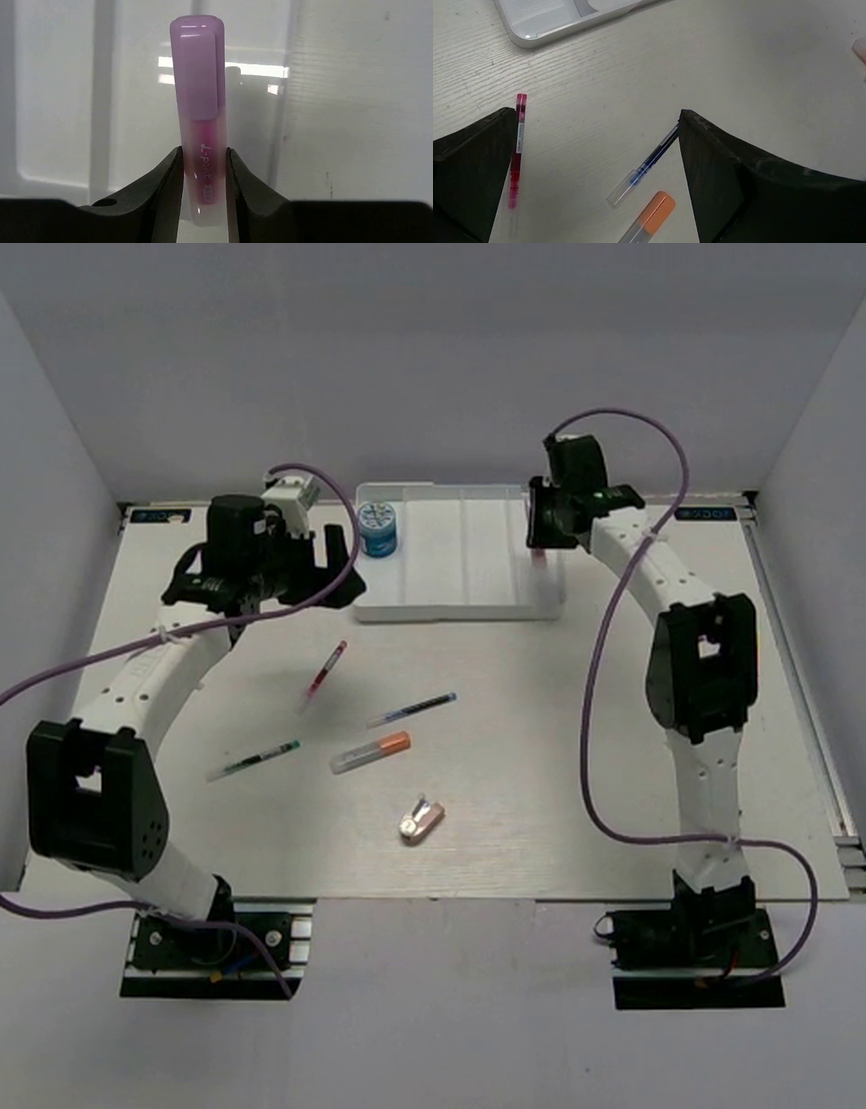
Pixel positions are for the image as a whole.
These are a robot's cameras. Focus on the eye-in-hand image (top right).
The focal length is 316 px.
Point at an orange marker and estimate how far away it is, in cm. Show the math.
Pixel: (640, 233)
Endpoints: (628, 227), (648, 242)
Size in the image = sqrt((648 - 628)^2 + (242 - 227)^2) = 25 px
Actual size ≈ 2.6 cm
Depth = focal length * actual size / size in the image = 316 * 2.6 / 25 = 32.9 cm
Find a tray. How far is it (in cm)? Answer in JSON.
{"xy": [598, 17], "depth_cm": 31.8}
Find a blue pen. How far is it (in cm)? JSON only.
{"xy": [647, 165], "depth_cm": 35.2}
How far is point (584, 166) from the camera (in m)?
0.334
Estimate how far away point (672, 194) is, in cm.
36.2
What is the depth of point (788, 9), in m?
0.446
